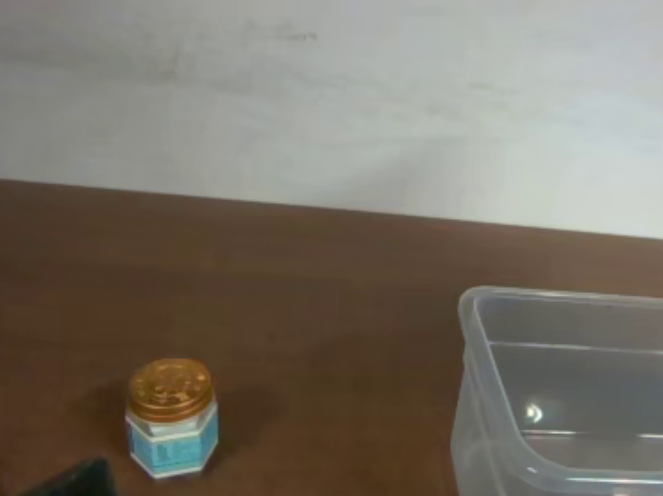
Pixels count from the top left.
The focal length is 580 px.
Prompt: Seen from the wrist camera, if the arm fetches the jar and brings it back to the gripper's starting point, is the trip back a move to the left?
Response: no

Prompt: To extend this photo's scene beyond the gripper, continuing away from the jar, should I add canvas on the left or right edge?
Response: right

